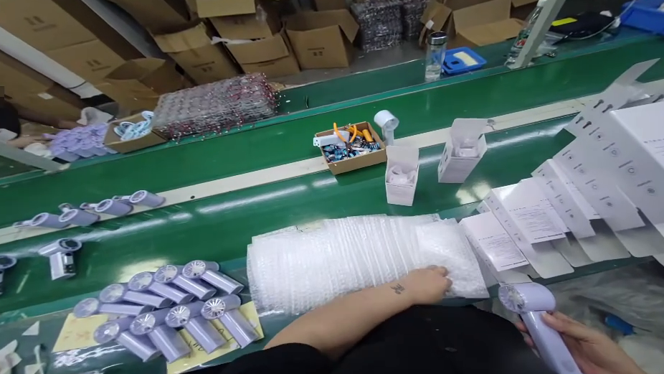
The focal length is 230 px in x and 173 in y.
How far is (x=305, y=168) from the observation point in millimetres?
801

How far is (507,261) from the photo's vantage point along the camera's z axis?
41.7cm

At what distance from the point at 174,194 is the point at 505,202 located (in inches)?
41.07

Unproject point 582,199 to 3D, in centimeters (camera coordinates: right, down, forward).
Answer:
(43.5, 2.7, 32.4)

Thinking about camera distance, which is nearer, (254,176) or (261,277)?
(261,277)

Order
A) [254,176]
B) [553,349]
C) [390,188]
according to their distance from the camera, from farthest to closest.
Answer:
[254,176] → [390,188] → [553,349]

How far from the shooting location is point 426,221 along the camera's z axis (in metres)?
0.561

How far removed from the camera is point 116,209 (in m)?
0.872

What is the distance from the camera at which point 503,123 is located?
722mm

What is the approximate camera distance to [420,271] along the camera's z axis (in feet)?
1.325

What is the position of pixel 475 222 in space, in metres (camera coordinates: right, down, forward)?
(0.340, 0.111, 0.477)

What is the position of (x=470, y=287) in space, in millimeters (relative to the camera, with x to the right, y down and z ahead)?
(297, 288, 420)

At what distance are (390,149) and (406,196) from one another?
0.535ft

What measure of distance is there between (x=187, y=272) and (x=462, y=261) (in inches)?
26.75

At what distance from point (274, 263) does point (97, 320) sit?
21.96 inches

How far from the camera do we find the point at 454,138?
50.4cm

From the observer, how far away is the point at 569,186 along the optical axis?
1.128 feet

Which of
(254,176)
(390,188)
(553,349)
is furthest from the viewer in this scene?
(254,176)

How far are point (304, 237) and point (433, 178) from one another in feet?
1.552

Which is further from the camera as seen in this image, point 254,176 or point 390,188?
point 254,176

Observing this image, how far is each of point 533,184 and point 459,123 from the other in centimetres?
24.4

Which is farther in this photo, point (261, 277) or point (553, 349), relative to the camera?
point (261, 277)

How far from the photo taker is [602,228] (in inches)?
13.18
